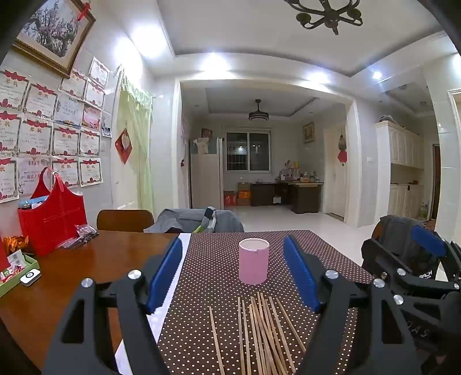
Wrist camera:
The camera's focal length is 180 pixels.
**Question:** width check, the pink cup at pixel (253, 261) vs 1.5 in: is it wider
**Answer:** Yes.

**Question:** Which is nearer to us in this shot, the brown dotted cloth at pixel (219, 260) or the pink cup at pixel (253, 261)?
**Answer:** The pink cup.

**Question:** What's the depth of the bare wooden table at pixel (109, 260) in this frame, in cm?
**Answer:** About 48.7 cm.

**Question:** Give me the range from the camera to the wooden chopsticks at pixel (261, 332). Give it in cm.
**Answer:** About 25.5 cm.

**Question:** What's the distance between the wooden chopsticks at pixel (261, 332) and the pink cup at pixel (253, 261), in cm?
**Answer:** About 18.4 cm.

